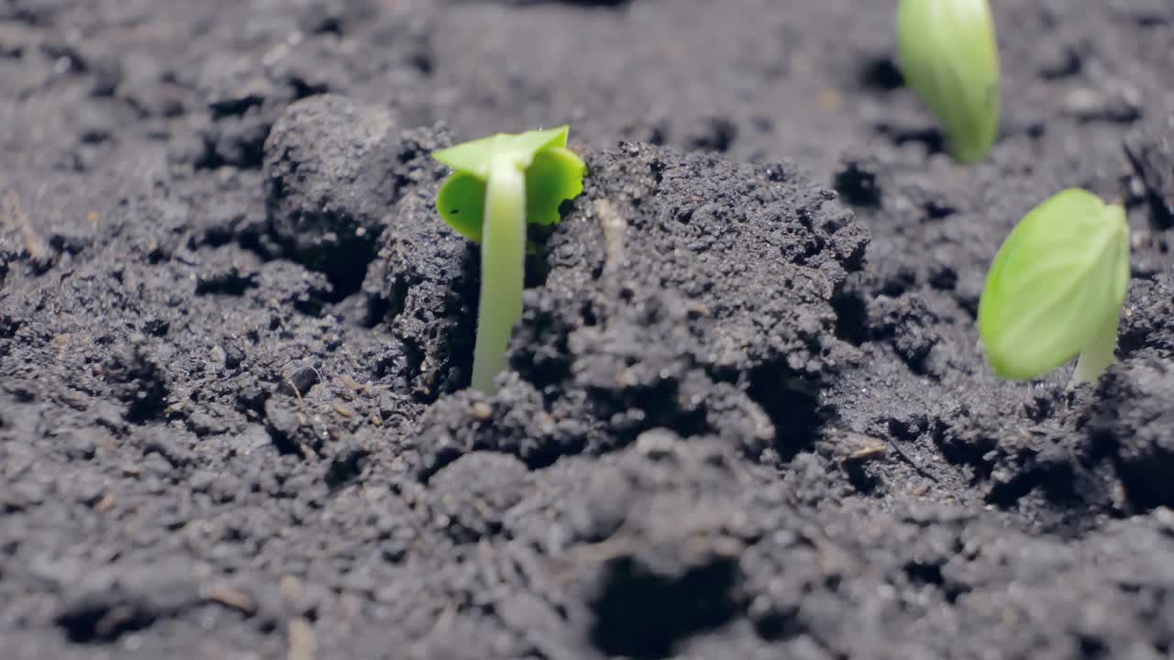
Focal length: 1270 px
> What's the overall length of the green leaf near x=1056, y=287?
around 2.2 cm
> The pale green stem near x=500, y=269, length end to end?
around 2.6 cm
> the pale green stem near x=500, y=269 how wide
around 0.5 cm
